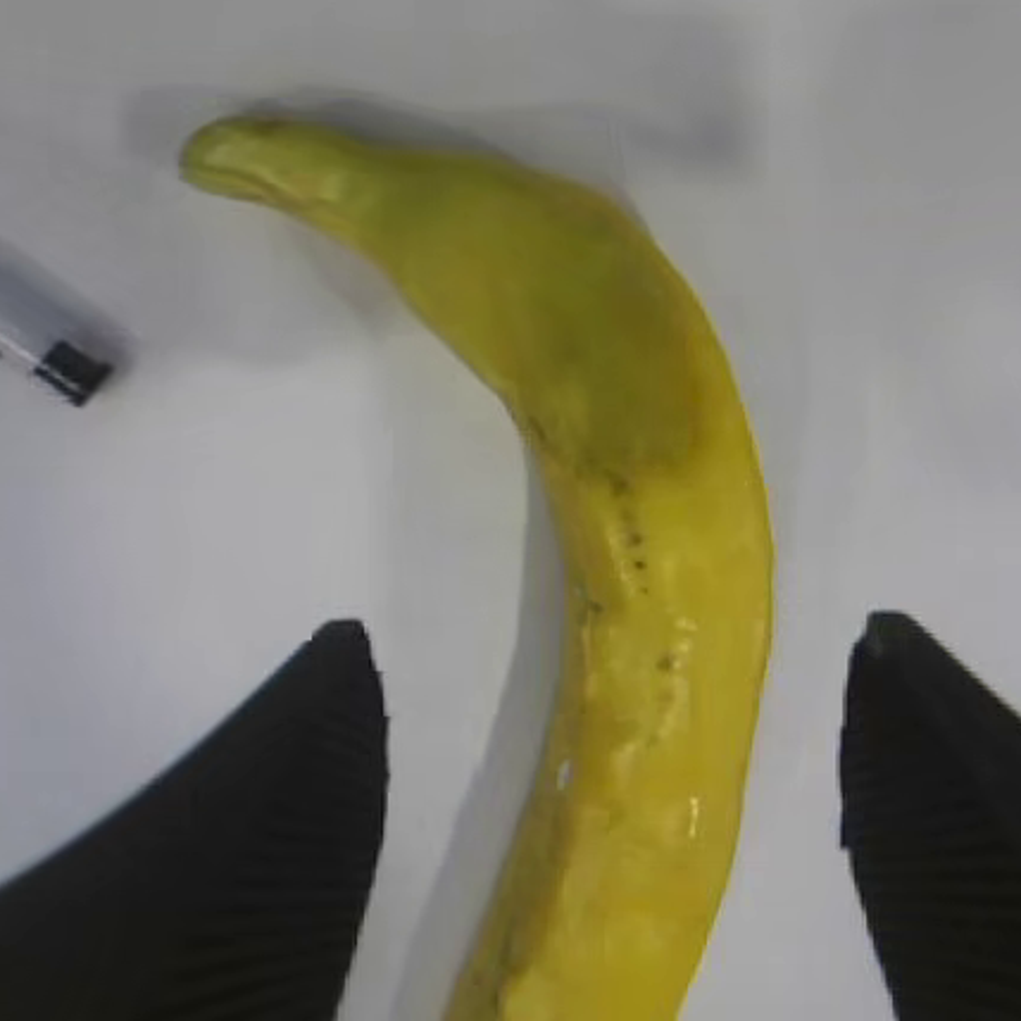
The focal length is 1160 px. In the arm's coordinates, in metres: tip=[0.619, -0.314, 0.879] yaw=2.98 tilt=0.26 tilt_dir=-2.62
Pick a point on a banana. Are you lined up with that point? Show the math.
Banana: pixel (641, 524)
Going straight down, the gripper lands at: (525, 473)
Gap right in the image ≈ 0.014 m
Gap up in the image ≈ -0.004 m
Image right, in the arm's axes = (cos(yaw), sin(yaw)) = (cos(2.98), sin(2.98)) = (-0.987, 0.161)
Image up, in the arm's axes = (-sin(yaw), cos(yaw)) = (-0.161, -0.987)
Move = gap right * image right + gap up * image up = 0.014 * (-0.987, 0.161) + (-0.004) * (-0.161, -0.987) = (-0.013, 0.006) m
New position = tip + move = (0.619, -0.314) + (-0.013, 0.006) = (0.606, -0.308) m
Distance to move = sqrt((-0.013)^2 + 0.006^2) = 0.014 m
Lined up (within 0.02 m)? 0.014 < 0.02, so yes
